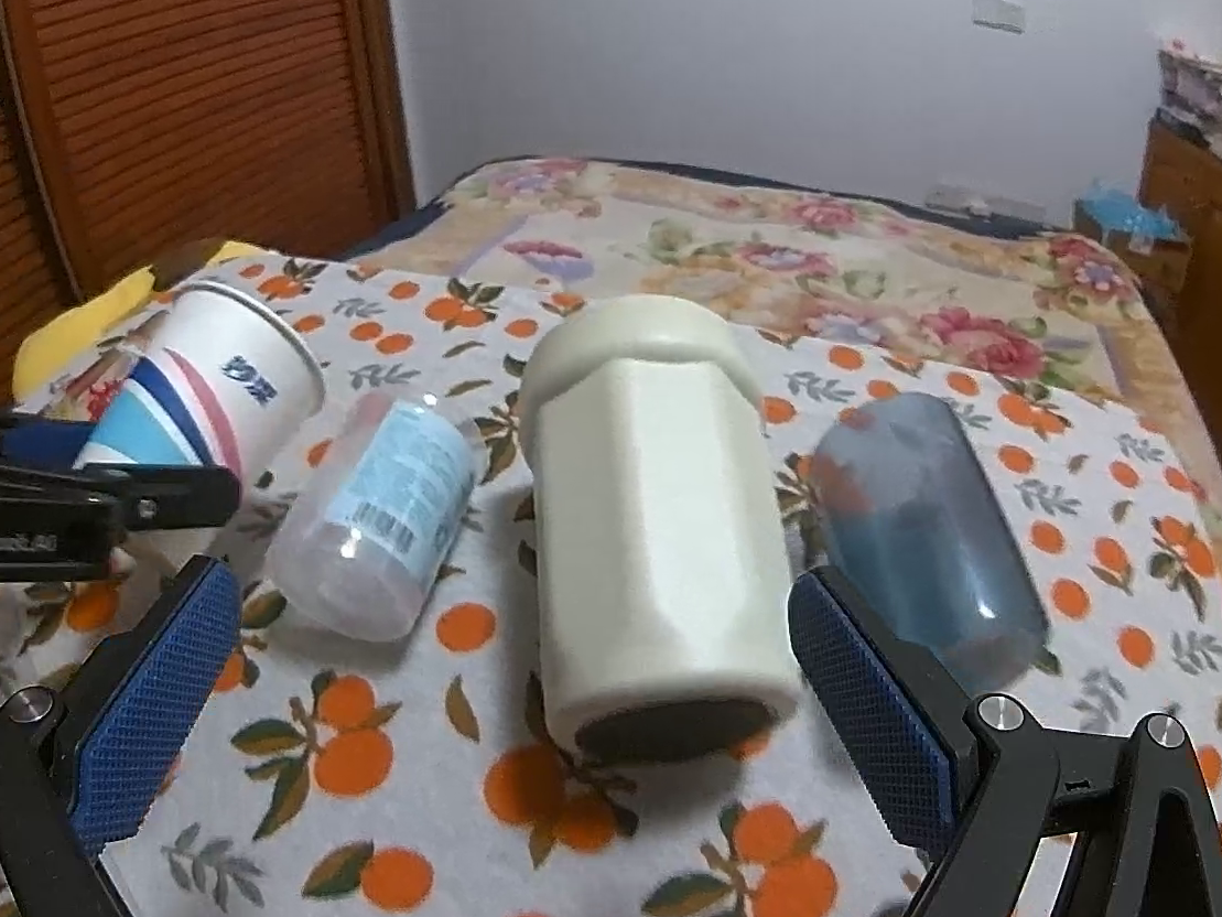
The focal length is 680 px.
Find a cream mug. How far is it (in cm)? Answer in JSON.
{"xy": [661, 522], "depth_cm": 16.6}
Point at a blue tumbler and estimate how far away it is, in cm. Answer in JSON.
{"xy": [926, 522], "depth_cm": 17.3}
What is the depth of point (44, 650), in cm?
21.0
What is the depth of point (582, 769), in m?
0.179
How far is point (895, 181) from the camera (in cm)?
178.4
